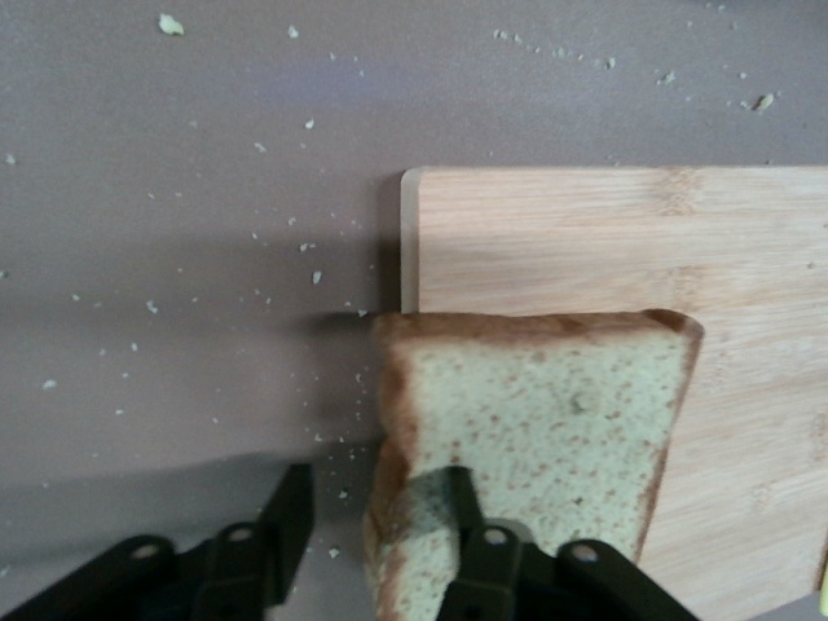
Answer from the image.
The left/right gap between the gripper fingers and the cutting board at (582, 232) measures 7 centimeters to the right.
From where the picture was taken, the cutting board at (582, 232) is about 17 centimeters away.
The gripper's vertical error to the cutting board at (582, 232), expressed in its own frame, is 9 centimeters up.
